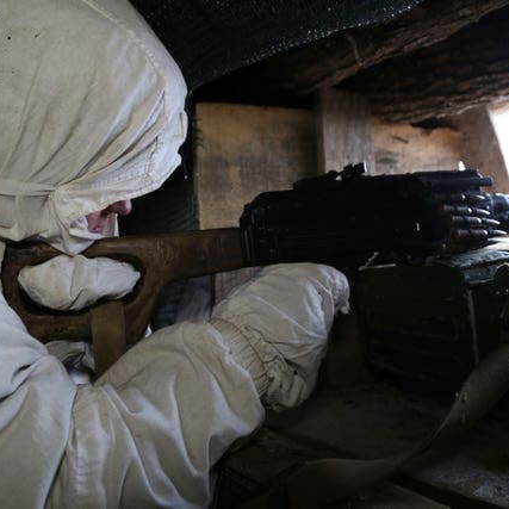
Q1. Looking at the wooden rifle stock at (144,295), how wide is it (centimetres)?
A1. 11.8 cm wide.

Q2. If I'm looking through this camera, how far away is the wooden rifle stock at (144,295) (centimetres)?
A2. The depth is 62.5 cm.

